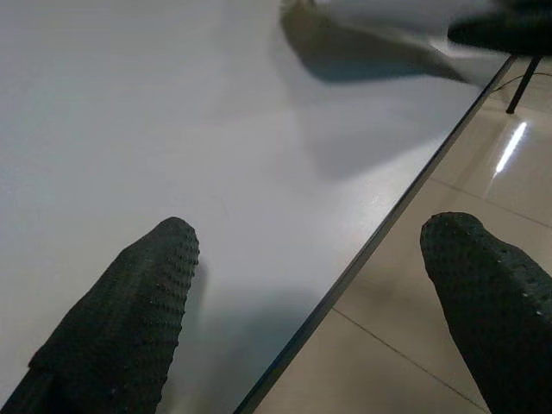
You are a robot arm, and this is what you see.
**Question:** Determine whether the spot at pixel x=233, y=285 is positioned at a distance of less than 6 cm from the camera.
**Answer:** No

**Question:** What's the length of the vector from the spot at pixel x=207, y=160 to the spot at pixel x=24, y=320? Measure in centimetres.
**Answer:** 9.4 cm

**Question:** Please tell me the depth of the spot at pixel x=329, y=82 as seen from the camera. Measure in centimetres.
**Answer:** 20.4 cm

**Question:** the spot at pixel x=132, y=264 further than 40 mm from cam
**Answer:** Yes

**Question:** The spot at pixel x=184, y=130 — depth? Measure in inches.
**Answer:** 7.3 in

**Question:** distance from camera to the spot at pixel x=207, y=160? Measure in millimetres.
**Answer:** 168 mm

